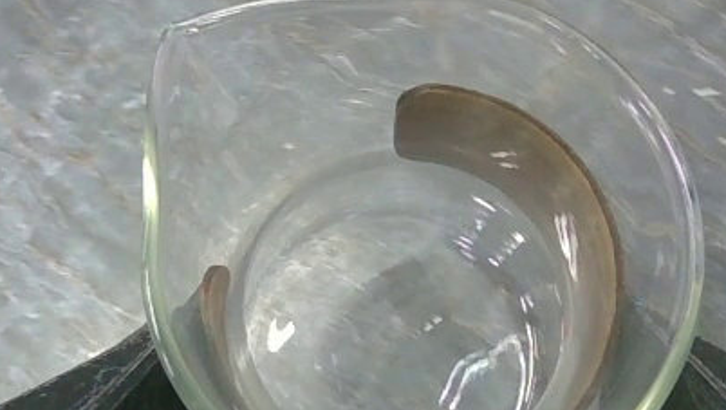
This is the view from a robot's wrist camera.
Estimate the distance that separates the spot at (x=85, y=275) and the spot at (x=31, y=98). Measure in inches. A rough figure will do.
roughly 3 in
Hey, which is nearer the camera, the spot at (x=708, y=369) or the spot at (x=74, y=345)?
the spot at (x=708, y=369)
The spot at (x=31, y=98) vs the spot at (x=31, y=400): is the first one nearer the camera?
no
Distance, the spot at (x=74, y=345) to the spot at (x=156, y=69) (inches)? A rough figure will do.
roughly 4 in
